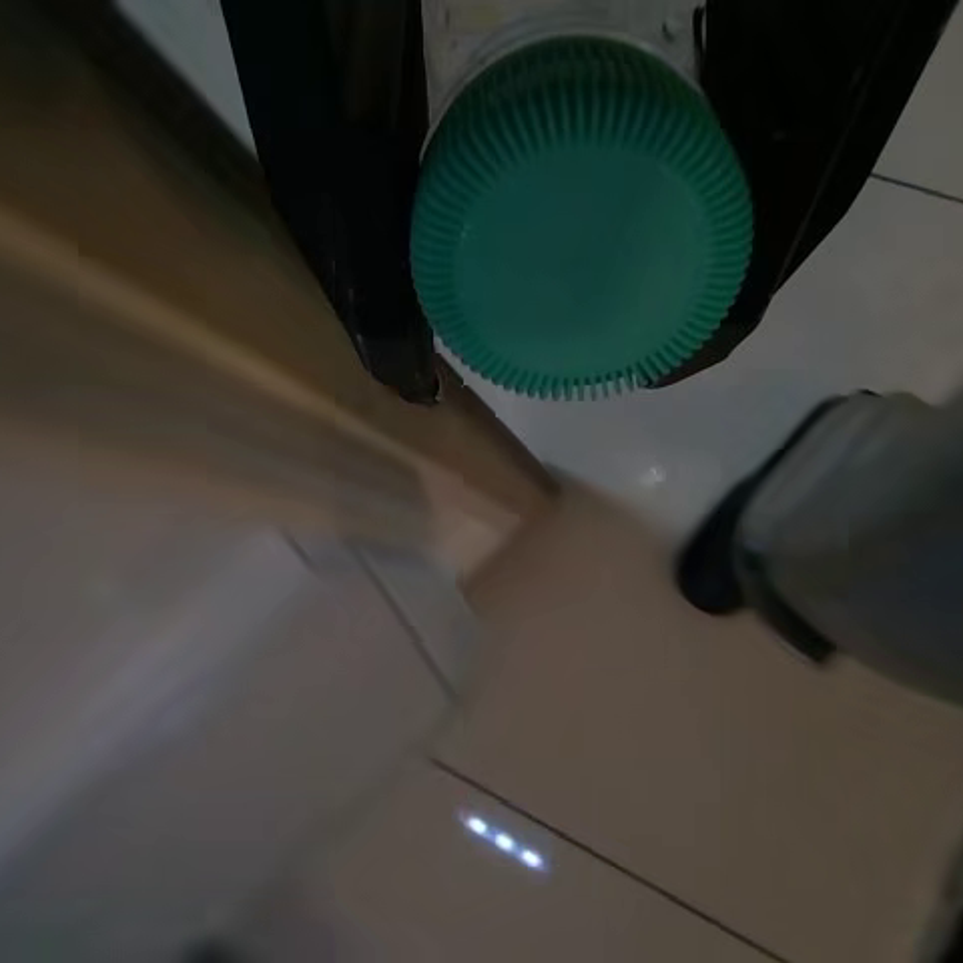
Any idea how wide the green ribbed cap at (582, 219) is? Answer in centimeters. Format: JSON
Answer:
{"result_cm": 3.1}
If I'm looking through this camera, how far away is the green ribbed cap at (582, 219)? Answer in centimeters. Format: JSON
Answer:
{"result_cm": 6.9}
